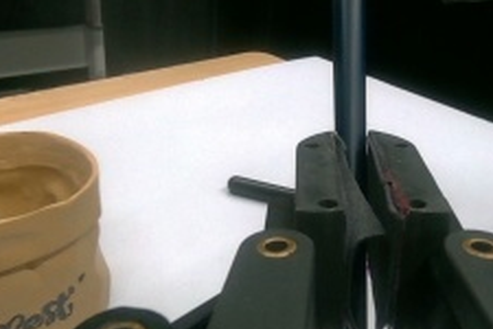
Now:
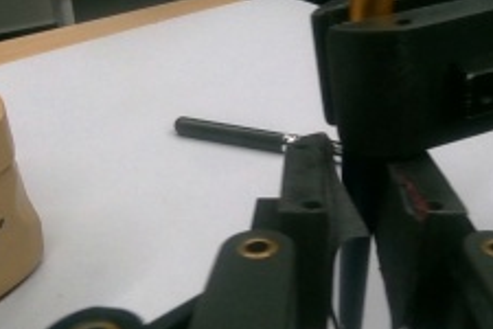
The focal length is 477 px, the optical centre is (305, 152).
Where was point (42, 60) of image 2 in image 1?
[98, 110]
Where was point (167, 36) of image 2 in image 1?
[214, 93]
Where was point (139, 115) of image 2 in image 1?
[191, 170]
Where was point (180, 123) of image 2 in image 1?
[233, 182]
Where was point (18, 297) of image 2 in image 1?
out of view
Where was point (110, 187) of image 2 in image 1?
[167, 243]
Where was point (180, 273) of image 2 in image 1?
out of view
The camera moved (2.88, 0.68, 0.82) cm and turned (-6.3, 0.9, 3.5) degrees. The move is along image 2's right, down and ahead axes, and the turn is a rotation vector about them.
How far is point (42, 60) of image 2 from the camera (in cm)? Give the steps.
In image 1: (98, 110)
Lens distortion: small
With the camera's turn undone = (98, 110) rotated by (6.3, -0.9, -3.5) degrees = (82, 69)
Disparity in x = 82 - 42 = 40 px
Pixels from centre = 82 - 305 = -223 px
Depth = (focal length * move right - pixels from centre * move ahead) / disparity = (477 * 2.88 - (-223) * 0.82) / 40 = (1373.76 - (-182.86)) / 40 = 1556.62 / 40 = 38.9 cm
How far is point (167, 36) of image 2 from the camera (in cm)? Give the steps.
In image 1: (214, 93)
Lens distortion: small
With the camera's turn undone = (214, 93) rotated by (6.3, -0.9, -3.5) degrees = (199, 45)
Disparity in x = 199 - 167 = 32 px
Pixels from centre = 199 - 305 = -106 px
Depth = (focal length * move right - pixels from centre * move ahead) / disparity = (477 * 2.88 - (-106) * 0.82) / 32 = (1373.76 - (-86.92)) / 32 = 1460.68 / 32 = 45.6 cm
